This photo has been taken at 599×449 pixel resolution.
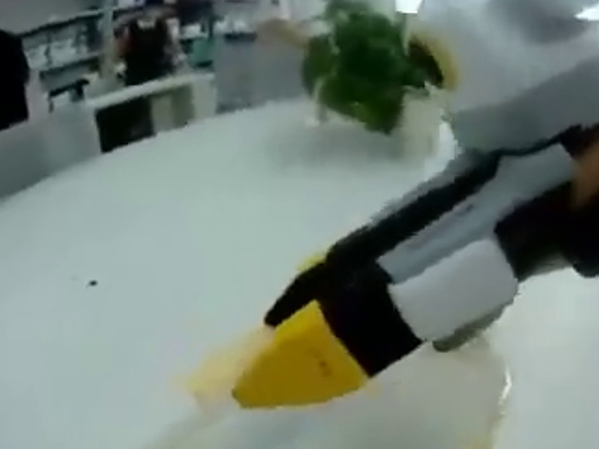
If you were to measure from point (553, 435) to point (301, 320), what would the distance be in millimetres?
199

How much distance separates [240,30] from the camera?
14.223ft

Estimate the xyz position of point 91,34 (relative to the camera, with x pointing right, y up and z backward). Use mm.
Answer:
(-2306, 2181, -3555)

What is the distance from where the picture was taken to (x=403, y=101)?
0.641 m

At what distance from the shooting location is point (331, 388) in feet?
0.372

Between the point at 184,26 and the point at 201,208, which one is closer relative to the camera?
the point at 201,208

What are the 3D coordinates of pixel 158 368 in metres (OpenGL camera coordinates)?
(-0.110, -0.104, -0.273)

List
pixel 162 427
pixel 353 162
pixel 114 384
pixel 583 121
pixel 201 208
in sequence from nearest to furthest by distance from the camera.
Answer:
pixel 583 121 < pixel 162 427 < pixel 114 384 < pixel 201 208 < pixel 353 162

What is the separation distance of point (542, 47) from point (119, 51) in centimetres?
457.8

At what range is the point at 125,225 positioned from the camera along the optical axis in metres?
0.512

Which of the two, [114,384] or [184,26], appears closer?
[114,384]

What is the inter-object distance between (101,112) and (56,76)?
1.482 m

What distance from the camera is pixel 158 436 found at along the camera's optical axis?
0.217 metres

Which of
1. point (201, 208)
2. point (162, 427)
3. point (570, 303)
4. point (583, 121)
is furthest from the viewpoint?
point (201, 208)

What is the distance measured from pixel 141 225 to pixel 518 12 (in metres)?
0.496

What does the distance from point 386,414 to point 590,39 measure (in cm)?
22.8

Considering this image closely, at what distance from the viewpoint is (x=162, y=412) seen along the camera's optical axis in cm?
23.5

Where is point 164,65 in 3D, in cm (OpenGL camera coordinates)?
(-155.8, 184.7, -407.6)

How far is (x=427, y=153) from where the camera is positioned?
0.668 metres

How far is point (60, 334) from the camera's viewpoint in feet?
1.033

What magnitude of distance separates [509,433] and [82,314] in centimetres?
37.9

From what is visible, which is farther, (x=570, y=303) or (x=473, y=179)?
(x=570, y=303)

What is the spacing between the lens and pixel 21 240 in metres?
0.528
